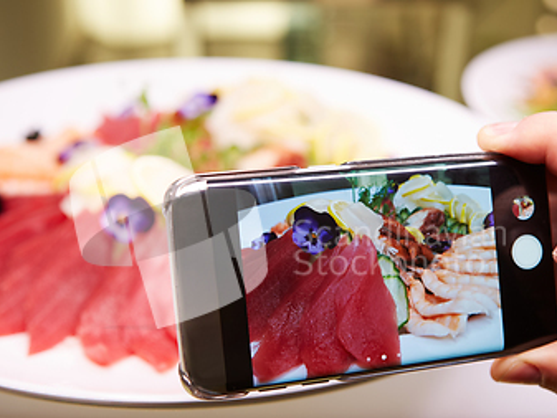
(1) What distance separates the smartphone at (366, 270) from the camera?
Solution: ~22.1 centimetres
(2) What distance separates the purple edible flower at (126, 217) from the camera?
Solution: ~29.2 centimetres
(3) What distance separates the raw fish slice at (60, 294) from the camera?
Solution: ~27.0 centimetres
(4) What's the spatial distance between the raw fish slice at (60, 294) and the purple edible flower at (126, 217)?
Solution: ~4.9 centimetres
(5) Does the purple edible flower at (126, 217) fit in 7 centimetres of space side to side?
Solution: Yes
